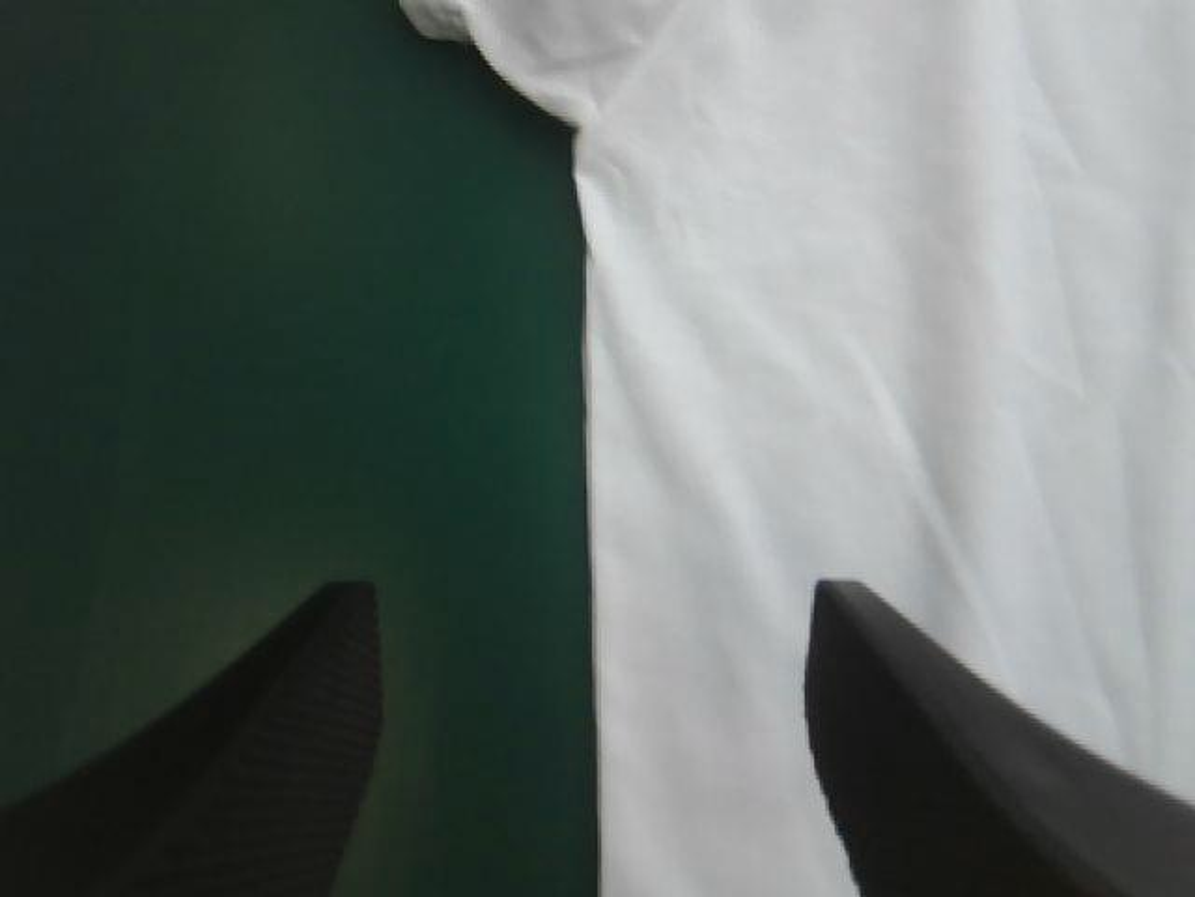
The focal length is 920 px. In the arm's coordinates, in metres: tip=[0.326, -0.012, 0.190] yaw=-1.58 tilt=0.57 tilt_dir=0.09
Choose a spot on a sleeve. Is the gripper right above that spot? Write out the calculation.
Sleeve: at (566, 55)
Going straight down, the gripper lands at: (629, 618)
Gap right in the picture ≈ -0.011 m
Gap up in the picture ≈ 0.157 m
Picture right, in the arm's axes = (cos(yaw), sin(yaw)) = (cos(-1.58), sin(-1.58)) = (-0.009, -1.000)
Picture up, in the arm's axes = (-sin(yaw), cos(yaw)) = (1.000, -0.009)
Move = gap right · picture right + gap up · picture up = -0.011 · (-0.009, -1.000) + 0.157 · (1.000, -0.009) = (0.157, 0.010) m
New position = tip + move = (0.326, -0.012) + (0.157, 0.010) = (0.483, -0.002) m
Length of the move = √(0.157² + 0.010²) = 0.157 m
Lined up (within 0.02 m)? 0.157 ≥ 0.02, so no
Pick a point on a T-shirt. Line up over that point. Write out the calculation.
T-shirt: at (889, 232)
Going straight down, the gripper lands at: (629, 618)
Gap right in the picture ≈ 0.072 m
Gap up in the picture ≈ 0.097 m
Picture right, in the arm's axes = (cos(yaw), sin(yaw)) = (cos(-1.58), sin(-1.58)) = (-0.009, -1.000)
Picture up, in the arm's axes = (-sin(yaw), cos(yaw)) = (1.000, -0.009)
Move = gap right · picture right + gap up · picture up = 0.072 · (-0.009, -1.000) + 0.097 · (1.000, -0.009) = (0.096, -0.073) m
New position = tip + move = (0.326, -0.012) + (0.096, -0.073) = (0.422, -0.085) m
Length of the move = √(0.096² + (-0.073)²) = 0.121 m
Lined up before moving (within 0.02 m)? 0.121 ≥ 0.02, so no
